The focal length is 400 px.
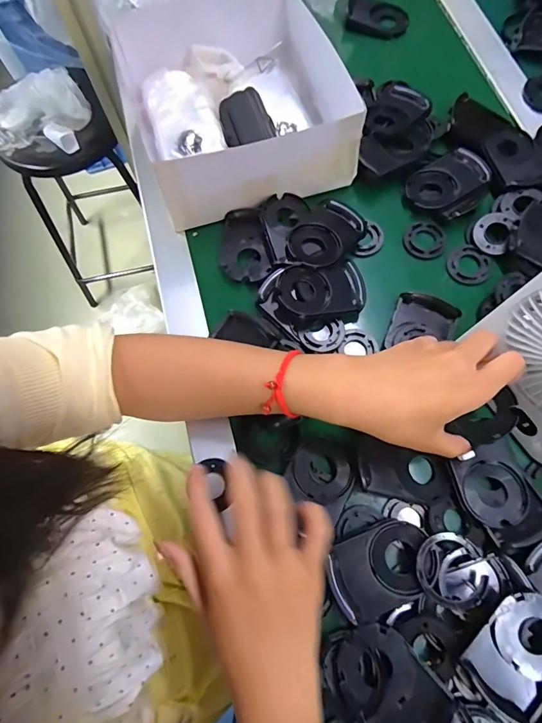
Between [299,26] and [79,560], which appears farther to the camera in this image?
[299,26]

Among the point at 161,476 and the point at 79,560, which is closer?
the point at 79,560

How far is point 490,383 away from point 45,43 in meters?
1.435

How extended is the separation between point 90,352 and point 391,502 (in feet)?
0.904

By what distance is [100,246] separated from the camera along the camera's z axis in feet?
4.779

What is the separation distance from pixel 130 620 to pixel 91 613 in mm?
51

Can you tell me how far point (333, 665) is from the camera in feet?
0.964

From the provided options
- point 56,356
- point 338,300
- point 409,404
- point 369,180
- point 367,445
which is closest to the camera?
point 409,404

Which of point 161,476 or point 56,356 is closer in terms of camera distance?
point 56,356

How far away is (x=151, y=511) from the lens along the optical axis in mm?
456

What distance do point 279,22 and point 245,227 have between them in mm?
244

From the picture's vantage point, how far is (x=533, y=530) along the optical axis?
1.029 feet

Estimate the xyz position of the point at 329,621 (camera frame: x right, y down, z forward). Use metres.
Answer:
(0.045, 0.200, 0.305)

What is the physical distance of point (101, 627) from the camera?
1.240 ft

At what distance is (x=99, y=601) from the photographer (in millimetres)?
384

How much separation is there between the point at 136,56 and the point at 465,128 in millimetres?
378

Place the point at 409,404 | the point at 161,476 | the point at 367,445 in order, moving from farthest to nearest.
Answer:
the point at 161,476 → the point at 367,445 → the point at 409,404

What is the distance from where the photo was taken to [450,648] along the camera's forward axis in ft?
0.957

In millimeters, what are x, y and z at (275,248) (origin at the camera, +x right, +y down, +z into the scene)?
(4, -111, 391)

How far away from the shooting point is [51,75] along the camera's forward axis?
0.843m

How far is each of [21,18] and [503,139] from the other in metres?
1.254

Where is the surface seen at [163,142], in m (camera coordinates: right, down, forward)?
(-0.114, -0.231, 0.419)

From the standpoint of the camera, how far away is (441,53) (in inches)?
27.79
